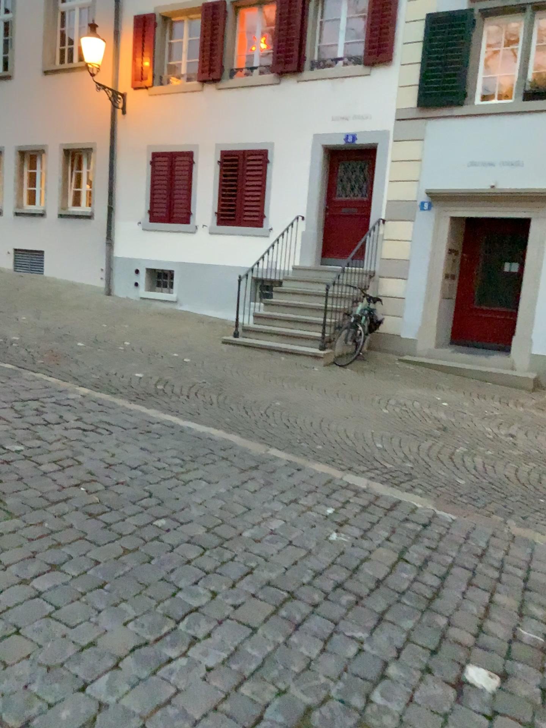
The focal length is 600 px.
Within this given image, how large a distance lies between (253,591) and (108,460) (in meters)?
1.67

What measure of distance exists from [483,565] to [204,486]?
1.67 m

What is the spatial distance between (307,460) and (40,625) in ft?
8.95

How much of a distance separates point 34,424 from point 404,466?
2850 millimetres

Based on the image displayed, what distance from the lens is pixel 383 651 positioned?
229cm

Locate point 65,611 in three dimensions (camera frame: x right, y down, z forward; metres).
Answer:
(-0.76, 0.94, 2.23)

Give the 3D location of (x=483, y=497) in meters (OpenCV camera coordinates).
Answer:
(1.56, 1.04, 4.45)

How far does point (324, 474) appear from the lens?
436cm

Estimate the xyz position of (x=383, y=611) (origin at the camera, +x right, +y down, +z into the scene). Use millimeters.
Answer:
(480, 1096, 2588)

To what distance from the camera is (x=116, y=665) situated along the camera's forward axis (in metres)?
1.97

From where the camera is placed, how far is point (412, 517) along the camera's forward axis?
3816mm

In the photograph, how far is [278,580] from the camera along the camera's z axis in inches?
107

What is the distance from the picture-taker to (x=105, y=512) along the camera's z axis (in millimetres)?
3125

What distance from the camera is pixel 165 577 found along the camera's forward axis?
2.58 meters

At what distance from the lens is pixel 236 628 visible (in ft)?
7.49

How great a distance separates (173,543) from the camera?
2908mm

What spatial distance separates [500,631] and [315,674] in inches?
38.6
